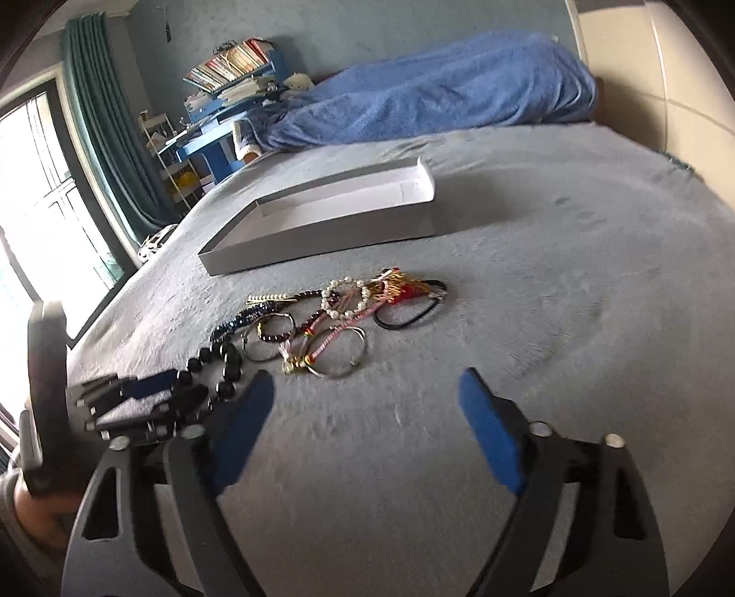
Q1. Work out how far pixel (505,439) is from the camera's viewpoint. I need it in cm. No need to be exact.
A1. 7

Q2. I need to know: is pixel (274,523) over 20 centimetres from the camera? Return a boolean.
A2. false

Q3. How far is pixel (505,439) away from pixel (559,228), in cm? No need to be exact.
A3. 25

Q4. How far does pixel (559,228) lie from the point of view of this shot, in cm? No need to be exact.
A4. 22

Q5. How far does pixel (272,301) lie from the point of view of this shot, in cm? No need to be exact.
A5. 24

